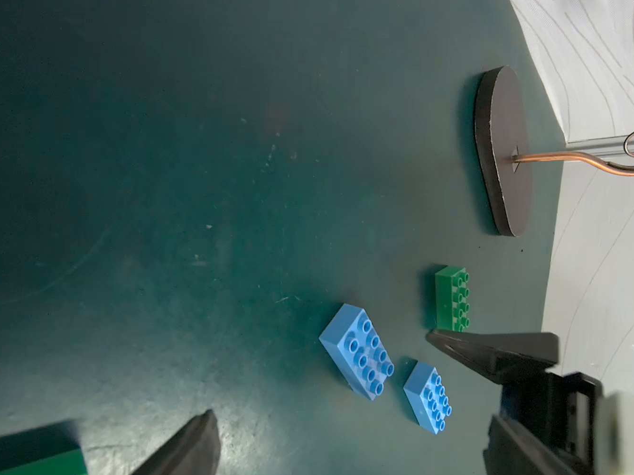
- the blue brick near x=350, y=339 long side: 62 mm
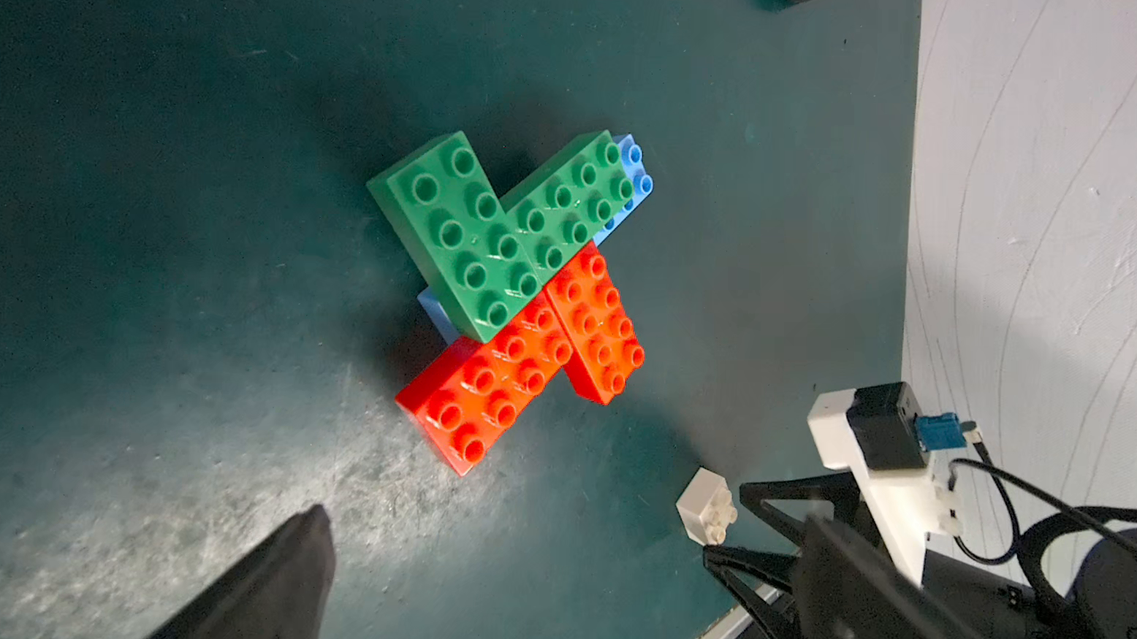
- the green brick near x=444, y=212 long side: 60 mm
